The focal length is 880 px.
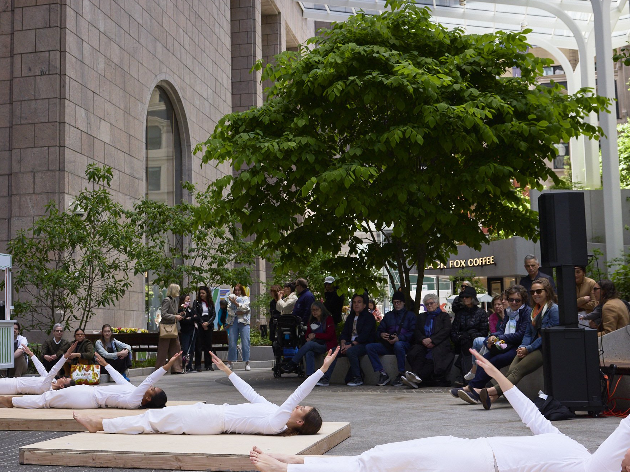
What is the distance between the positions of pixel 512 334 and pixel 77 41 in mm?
14343

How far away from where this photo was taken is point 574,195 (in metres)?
9.95

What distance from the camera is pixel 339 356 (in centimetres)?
1588

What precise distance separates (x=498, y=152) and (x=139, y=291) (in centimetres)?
1350

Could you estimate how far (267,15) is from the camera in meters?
44.3

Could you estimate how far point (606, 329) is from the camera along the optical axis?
12.3 m

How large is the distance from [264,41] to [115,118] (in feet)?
72.4

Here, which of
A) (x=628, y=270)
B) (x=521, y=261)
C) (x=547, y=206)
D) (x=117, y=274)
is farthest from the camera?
(x=521, y=261)

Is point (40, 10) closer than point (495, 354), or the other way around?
point (495, 354)

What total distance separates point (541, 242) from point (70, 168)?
13972mm

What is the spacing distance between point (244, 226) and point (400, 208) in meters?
2.84

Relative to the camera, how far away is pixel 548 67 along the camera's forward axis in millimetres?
16372

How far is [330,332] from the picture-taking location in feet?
51.5

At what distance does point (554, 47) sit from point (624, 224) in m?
14.6

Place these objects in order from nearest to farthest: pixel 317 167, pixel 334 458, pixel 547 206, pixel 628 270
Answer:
pixel 334 458 < pixel 547 206 < pixel 317 167 < pixel 628 270

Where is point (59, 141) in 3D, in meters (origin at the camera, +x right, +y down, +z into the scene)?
(-6.10, -2.26, 20.70)

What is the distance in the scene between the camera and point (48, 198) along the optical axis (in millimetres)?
20622

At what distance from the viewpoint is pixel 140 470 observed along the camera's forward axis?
708cm

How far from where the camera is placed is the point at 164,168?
29660mm

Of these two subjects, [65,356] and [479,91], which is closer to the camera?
[65,356]

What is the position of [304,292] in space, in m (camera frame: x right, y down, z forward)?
(-0.20, 1.07, 16.69)

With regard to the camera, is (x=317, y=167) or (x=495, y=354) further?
(x=317, y=167)

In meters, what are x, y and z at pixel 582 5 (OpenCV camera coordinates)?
(11.26, -9.76, 38.70)
